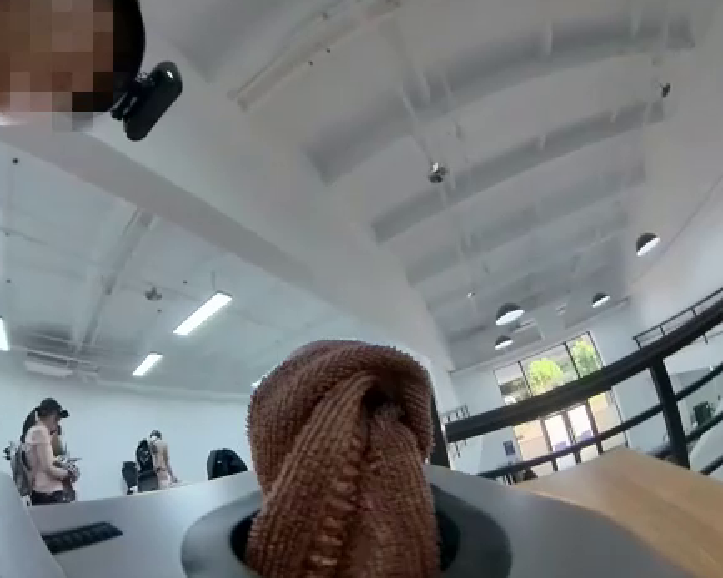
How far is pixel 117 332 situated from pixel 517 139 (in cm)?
778.0

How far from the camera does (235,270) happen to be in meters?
3.820

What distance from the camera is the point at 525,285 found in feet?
20.359

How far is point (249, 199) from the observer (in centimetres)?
149.9

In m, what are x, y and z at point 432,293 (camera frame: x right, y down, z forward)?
(1.676, 0.097, 5.913)

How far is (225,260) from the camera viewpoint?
358.8 cm

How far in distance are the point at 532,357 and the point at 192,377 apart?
1030.7 cm

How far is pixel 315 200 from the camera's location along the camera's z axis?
2509 mm

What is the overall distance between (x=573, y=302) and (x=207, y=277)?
9.130 metres

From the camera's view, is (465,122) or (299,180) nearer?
(299,180)

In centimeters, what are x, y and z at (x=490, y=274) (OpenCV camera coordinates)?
(305.0, -41.8, 572.0)

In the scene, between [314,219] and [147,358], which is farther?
[147,358]

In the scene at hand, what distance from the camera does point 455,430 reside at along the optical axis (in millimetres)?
875

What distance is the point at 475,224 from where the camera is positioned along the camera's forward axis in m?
4.406

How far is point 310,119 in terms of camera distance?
2.347 m

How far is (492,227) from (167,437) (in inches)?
359.36

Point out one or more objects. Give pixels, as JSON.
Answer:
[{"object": "cloth", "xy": [354, 485]}]

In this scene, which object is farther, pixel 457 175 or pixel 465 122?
pixel 457 175
